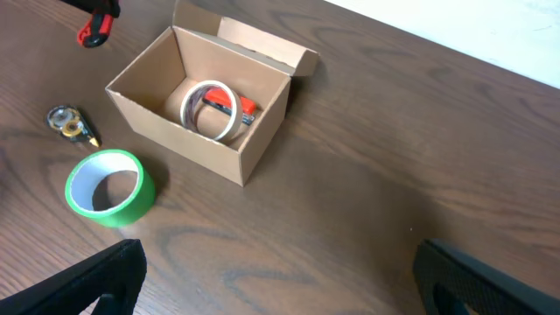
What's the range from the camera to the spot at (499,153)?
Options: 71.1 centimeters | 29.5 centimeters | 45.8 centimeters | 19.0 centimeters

45.8 centimeters

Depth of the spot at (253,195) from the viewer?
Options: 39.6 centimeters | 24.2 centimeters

39.6 centimeters

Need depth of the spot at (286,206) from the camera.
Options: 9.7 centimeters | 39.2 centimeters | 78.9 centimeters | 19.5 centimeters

39.2 centimeters

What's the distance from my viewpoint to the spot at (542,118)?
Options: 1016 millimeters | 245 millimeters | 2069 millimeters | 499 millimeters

499 millimeters

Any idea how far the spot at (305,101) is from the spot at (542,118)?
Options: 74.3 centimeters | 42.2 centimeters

42.2 centimeters

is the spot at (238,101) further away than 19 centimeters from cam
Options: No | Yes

Yes

